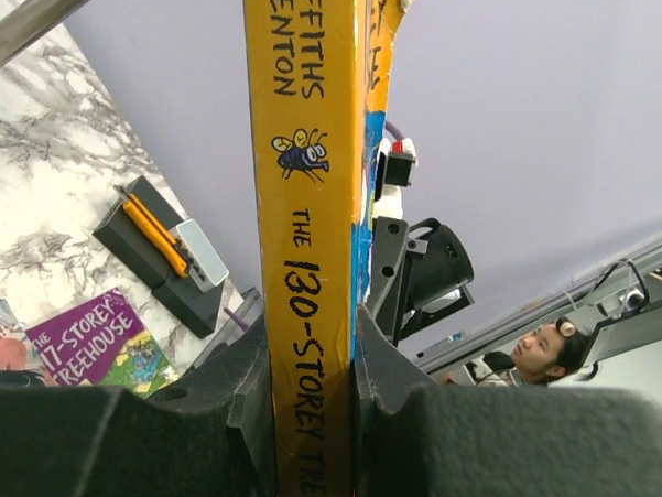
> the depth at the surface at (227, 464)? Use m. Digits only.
0.060
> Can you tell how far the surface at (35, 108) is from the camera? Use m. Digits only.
0.548
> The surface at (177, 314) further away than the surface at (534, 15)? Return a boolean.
false
